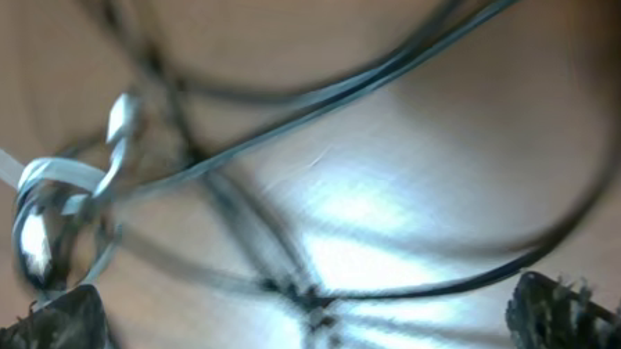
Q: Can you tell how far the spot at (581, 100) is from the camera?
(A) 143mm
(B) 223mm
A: A
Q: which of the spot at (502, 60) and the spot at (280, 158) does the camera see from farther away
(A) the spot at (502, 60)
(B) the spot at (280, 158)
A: B
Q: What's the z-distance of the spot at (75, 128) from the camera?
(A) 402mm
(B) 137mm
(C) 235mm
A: C
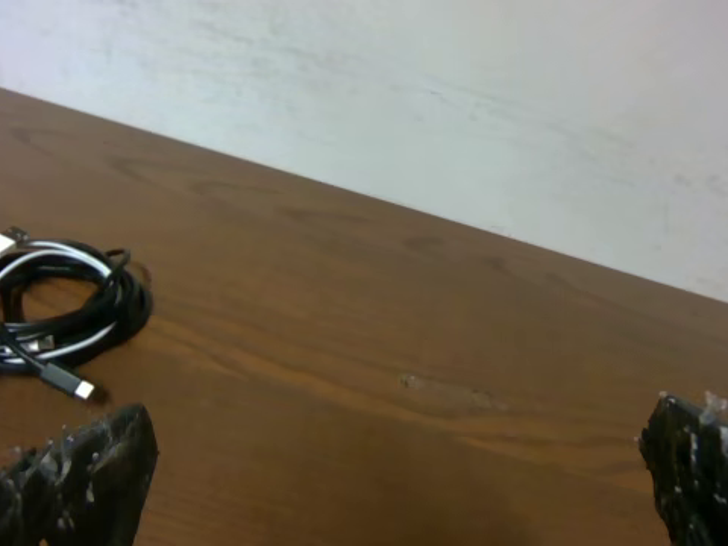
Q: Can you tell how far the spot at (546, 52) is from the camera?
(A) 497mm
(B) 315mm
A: A
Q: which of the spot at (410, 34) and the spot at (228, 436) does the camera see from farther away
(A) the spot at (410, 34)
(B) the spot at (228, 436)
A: A
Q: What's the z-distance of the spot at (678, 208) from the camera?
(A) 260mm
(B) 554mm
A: B
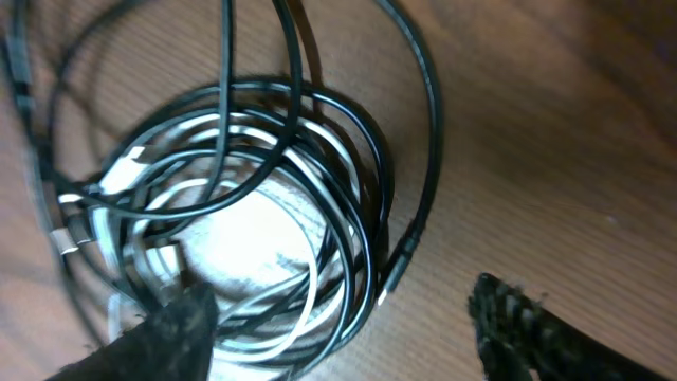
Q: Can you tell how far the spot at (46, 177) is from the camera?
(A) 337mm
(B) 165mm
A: B
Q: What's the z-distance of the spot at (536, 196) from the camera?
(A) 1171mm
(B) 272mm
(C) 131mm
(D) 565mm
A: C
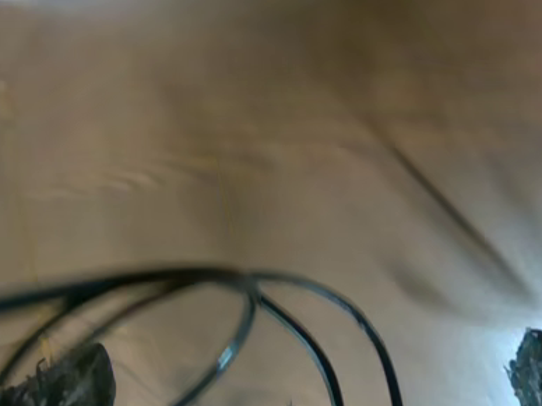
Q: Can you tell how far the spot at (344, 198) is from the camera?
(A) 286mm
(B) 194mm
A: A
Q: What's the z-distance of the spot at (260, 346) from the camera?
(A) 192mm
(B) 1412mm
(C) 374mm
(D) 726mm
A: C
